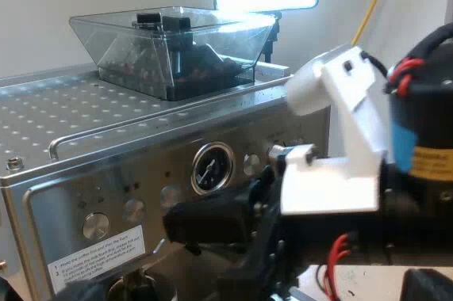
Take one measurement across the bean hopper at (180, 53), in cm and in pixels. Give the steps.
Physical size: about 17.2 cm
Edge pixels: (93, 60), (263, 47)
Apparent size = sqrt((263 - 93)^2 + (60 - 47)^2) = 170 px
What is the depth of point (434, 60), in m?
0.218
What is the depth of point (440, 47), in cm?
22.6
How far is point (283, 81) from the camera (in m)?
0.457
